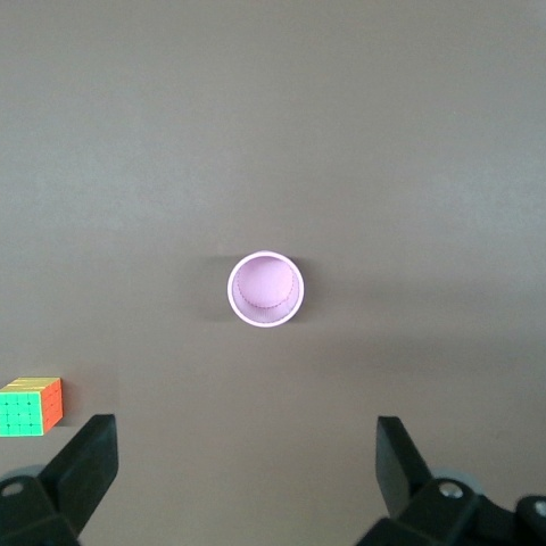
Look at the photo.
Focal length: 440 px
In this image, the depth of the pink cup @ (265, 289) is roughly 60.9 cm.
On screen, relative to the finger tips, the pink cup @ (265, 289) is higher.
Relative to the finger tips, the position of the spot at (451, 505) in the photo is lower.
